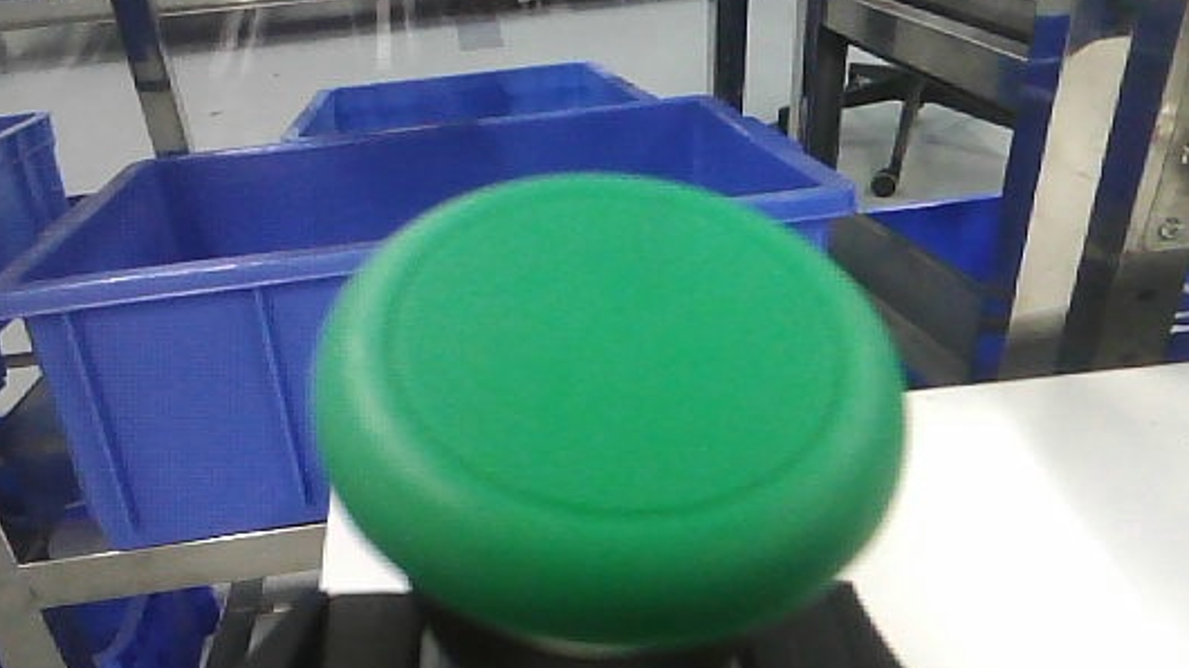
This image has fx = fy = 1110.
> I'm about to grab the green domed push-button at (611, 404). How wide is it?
I'd estimate 4 centimetres.
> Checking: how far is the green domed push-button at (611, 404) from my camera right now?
About 8 centimetres.
